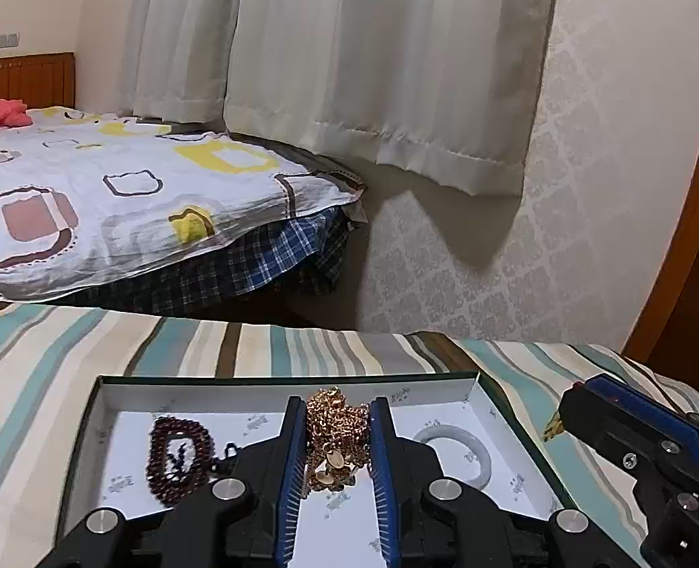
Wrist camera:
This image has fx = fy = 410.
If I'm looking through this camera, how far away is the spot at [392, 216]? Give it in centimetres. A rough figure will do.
The spot at [392, 216] sits about 99 centimetres away.
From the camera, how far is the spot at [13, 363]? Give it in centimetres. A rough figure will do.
It's 29 centimetres away.
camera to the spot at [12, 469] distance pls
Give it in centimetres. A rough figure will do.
20 centimetres.
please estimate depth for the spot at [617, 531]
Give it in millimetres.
About 242 millimetres.
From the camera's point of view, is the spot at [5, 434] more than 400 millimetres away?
no
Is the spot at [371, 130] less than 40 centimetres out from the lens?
no
